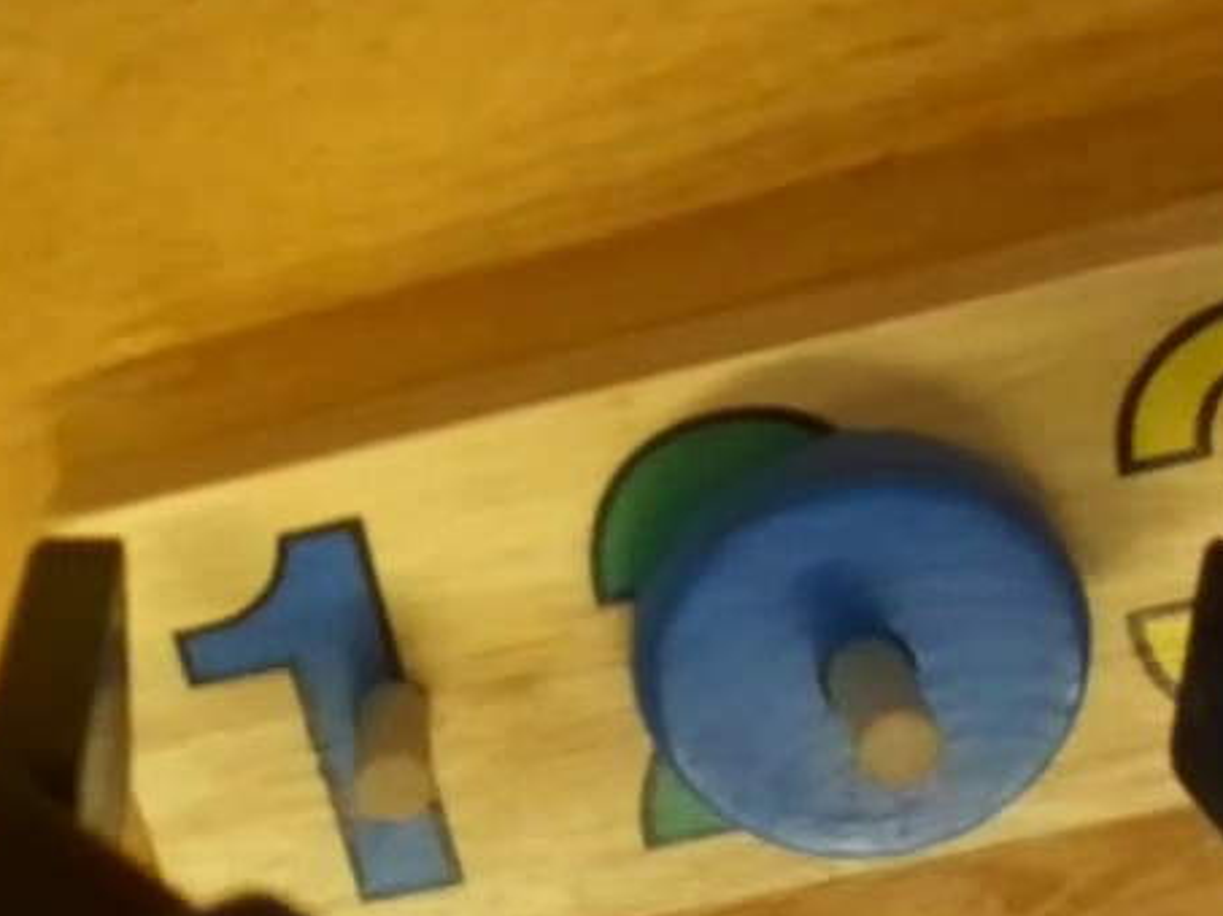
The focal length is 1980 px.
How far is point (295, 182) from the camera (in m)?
0.174
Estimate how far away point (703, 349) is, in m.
0.169
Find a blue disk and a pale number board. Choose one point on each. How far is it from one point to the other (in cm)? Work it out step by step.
Blue disk: pixel (973, 595), depth: about 16.4 cm
Pale number board: pixel (517, 682), depth: about 18.0 cm
Gap in the image plane: about 3.7 cm
Depth gap = 18.0 - 16.4 = 1.6 cm
Distance = sqrt(gap in the image plane^2 + depth gap^2) = sqrt(3.7^2 + 1.6^2) = 4.0 cm
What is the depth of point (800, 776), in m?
0.171
